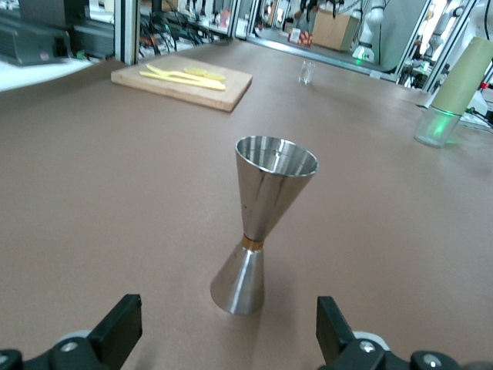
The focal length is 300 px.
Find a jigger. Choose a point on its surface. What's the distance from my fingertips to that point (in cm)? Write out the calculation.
Where the fingertips would meet: pixel (230, 301), depth ≈ 16.4 cm
Jigger: pixel (239, 288), depth ≈ 20.7 cm
Ahead = object depth - fingertip depth = 20.7 - 16.4 = 4.3 cm
Right of the fingertips ≈ 0.3 cm
Down from the fingertips ≈ 0.8 cm
Distance = √(ahead² + right² + down²) = √(4.3² + 0.3² + 0.8²) = 4.4 cm
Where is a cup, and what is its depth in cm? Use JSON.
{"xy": [306, 77], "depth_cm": 109.5}
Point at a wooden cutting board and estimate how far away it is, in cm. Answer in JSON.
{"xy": [236, 82], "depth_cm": 72.1}
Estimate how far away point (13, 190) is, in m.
0.257
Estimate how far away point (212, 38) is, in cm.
154.7
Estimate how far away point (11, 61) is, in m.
0.543
